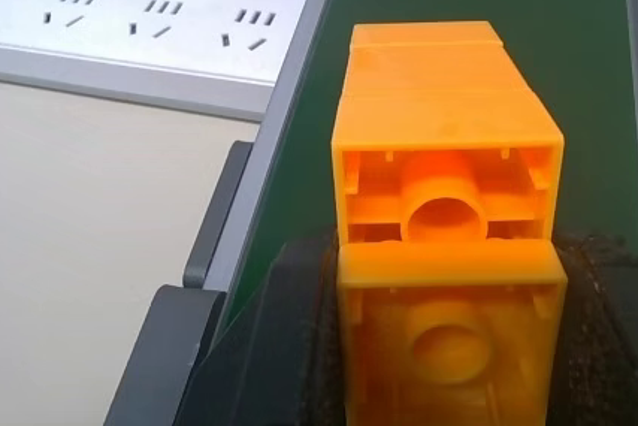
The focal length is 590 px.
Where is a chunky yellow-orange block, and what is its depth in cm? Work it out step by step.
Pixel: (447, 148)
Edges: (340, 230), (550, 226)
Span in pixels = sqrt((550 - 340)^2 + (230 - 226)^2) = 210 px
True span: about 3.2 cm
Distance = focal length * true span / span in pixels = 590 * 3.2 / 210 = 9.0 cm
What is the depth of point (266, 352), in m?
0.065
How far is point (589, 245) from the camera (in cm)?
9.3
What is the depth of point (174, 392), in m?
0.101
